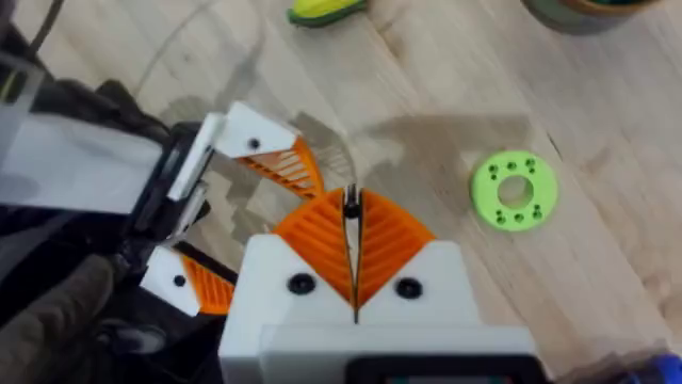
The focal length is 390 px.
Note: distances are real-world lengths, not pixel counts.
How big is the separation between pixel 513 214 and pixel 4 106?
0.428m

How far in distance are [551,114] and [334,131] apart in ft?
0.790

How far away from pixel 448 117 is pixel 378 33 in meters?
0.122

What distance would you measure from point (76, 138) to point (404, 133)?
315mm

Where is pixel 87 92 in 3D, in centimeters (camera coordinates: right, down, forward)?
(-20.6, -7.5, 31.1)

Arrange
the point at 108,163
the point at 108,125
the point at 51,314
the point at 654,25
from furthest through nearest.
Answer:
the point at 51,314 → the point at 654,25 → the point at 108,125 → the point at 108,163

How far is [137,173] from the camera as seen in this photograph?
0.908 ft

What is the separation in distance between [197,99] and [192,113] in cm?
1.8

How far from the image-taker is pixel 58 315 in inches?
43.43

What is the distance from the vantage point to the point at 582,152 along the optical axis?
0.428 meters

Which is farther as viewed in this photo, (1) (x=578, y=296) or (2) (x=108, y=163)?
(1) (x=578, y=296)

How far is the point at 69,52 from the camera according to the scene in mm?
484

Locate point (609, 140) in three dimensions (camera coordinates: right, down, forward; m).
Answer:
(0.286, -0.050, 0.422)

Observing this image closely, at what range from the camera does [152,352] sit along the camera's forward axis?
151.4cm

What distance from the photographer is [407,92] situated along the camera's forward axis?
441 mm

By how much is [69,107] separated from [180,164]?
0.094 m

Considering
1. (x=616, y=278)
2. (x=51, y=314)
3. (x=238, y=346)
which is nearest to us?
(x=238, y=346)

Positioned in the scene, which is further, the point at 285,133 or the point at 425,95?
the point at 425,95

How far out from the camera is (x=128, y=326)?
1.486 metres

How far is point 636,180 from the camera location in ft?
1.395

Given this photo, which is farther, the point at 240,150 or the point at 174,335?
the point at 174,335

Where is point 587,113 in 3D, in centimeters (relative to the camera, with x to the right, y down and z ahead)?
(26.2, -7.9, 42.1)

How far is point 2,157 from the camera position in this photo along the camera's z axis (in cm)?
21.0
